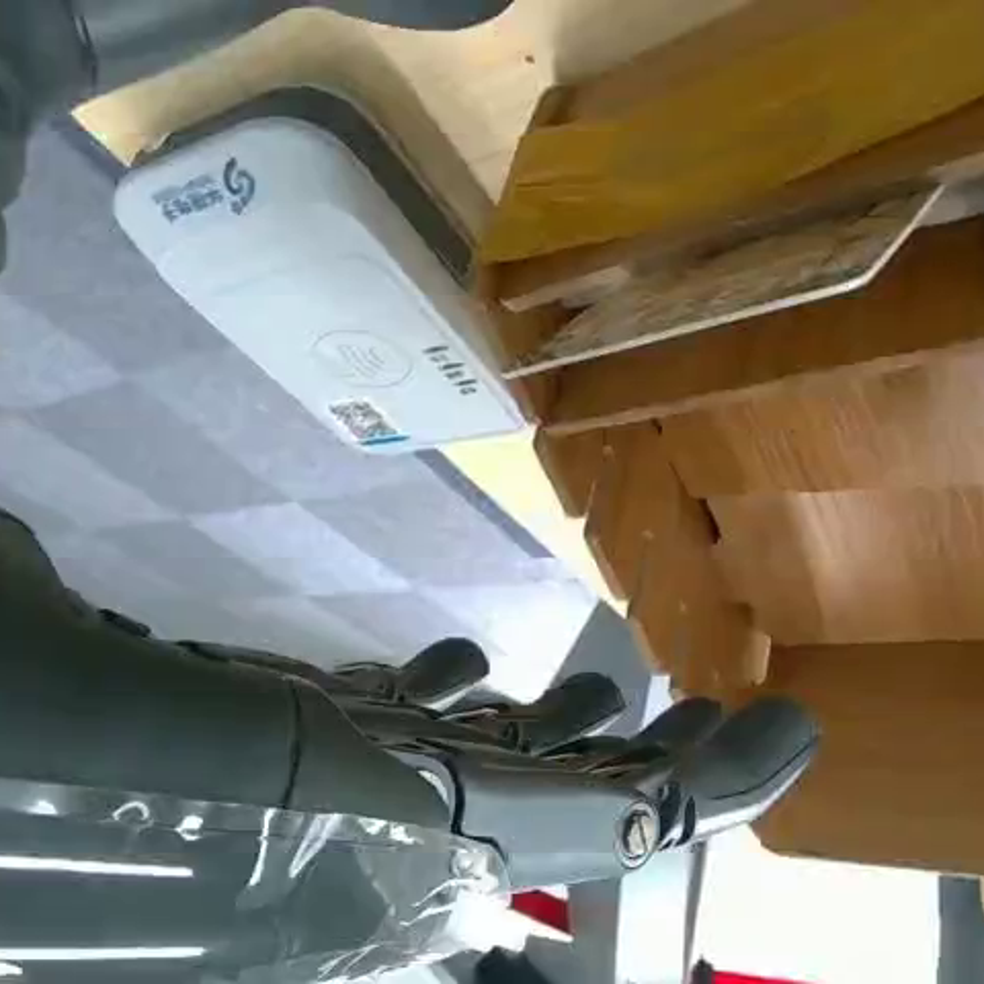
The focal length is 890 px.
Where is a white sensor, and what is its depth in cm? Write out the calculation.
Location: (304, 288)
Edge pixels: (197, 139), (440, 443)
Size in pixels = √((440 - 197)² + (443 - 139)²) = 389 px
Real size ≈ 11.8 cm
Distance = focal length · real size / size in pixels = 890 · 11.8 / 389 = 27.0 cm
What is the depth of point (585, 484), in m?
0.208
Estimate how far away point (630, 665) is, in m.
1.430
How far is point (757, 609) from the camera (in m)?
0.265
